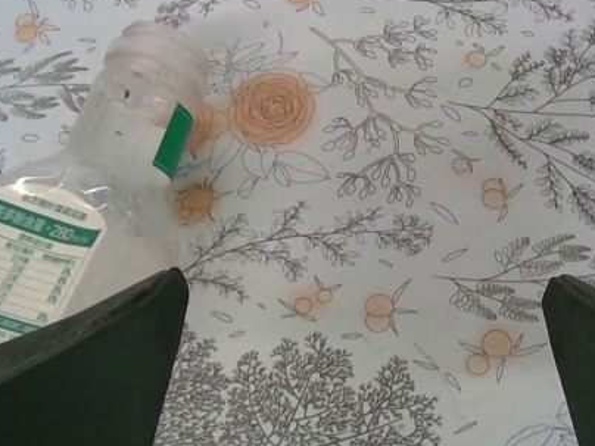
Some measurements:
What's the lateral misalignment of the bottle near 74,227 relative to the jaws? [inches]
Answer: left by 3.9 inches
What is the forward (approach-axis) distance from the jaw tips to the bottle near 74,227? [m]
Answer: 0.039 metres
